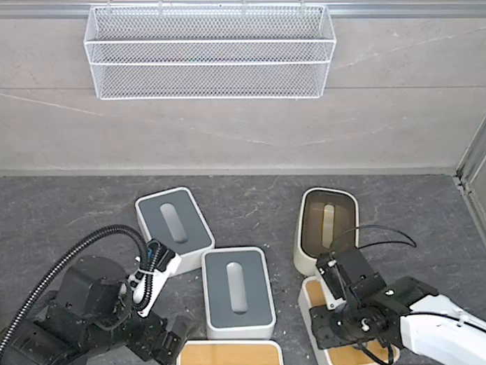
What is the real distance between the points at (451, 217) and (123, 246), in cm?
74.1
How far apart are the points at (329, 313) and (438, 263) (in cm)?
41.0
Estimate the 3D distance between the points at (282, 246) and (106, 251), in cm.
37.8
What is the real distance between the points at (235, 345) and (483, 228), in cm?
70.3
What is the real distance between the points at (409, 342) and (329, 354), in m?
0.257
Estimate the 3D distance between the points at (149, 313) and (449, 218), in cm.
81.8
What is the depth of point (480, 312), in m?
1.001
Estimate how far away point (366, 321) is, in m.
0.636
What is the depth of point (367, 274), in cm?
69.2
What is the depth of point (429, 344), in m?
0.577
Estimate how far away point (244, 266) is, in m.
1.004
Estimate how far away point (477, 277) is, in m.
1.053
